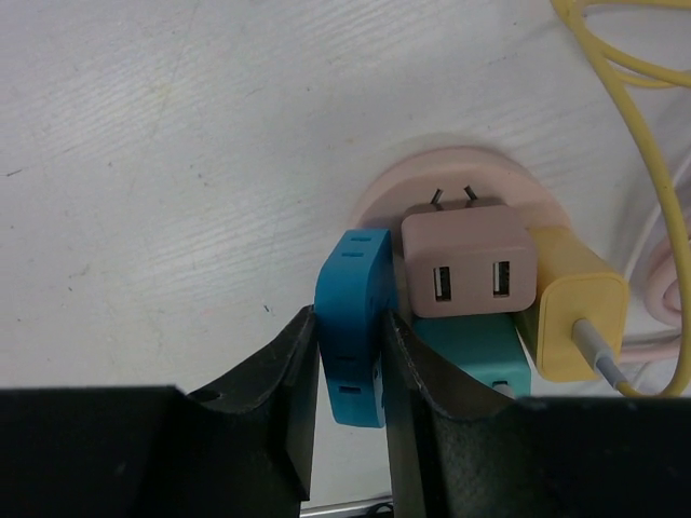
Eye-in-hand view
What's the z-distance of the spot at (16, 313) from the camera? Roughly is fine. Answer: Roughly 25 cm from the viewpoint.
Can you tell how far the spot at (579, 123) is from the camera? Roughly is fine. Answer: Estimated at 18 cm.
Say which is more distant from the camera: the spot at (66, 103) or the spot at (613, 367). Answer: Looks like the spot at (66, 103).
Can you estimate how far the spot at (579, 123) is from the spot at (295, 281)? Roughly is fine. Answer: 15 cm or so.
